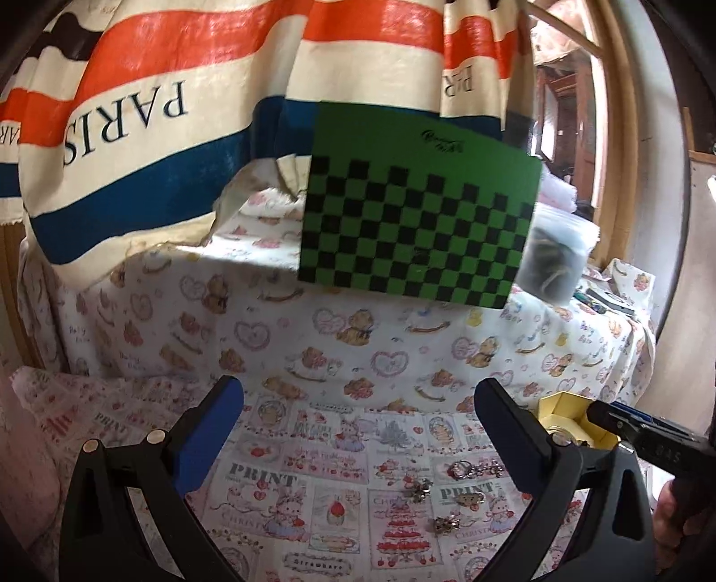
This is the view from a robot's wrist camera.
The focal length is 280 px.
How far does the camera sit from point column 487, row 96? Its depth is about 21 cm.
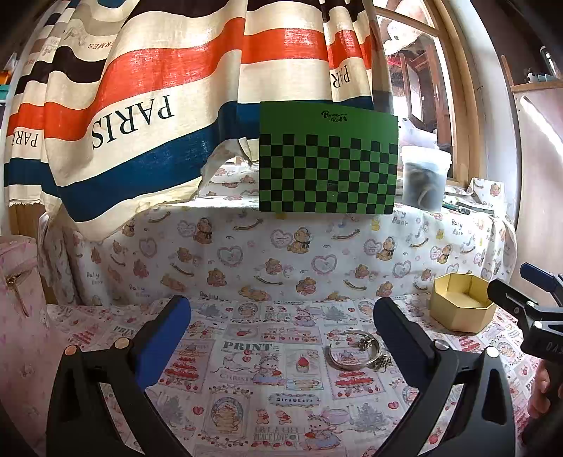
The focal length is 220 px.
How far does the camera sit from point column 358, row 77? Its depth is about 27 cm.
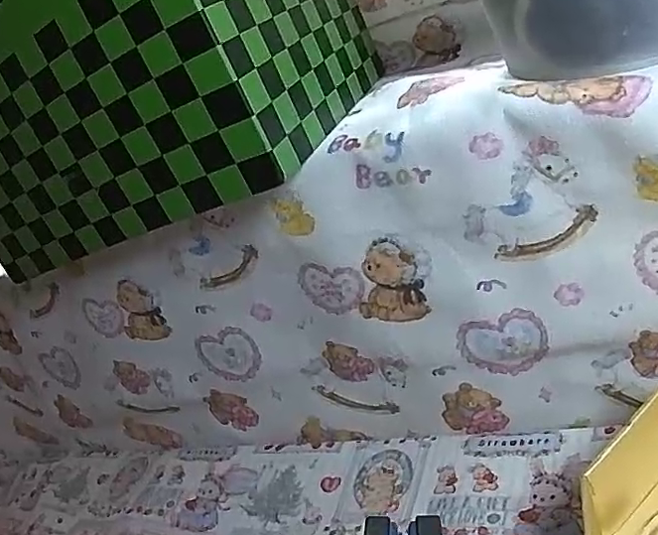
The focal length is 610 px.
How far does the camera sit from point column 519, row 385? Its depth is about 24 cm.
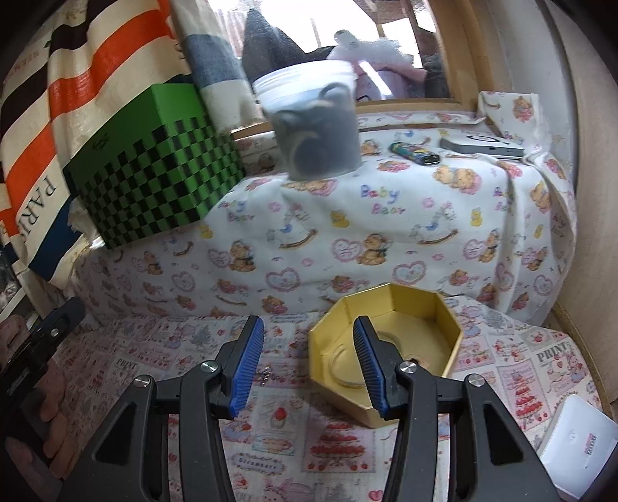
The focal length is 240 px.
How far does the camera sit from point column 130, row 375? Its depth is about 21 cm.
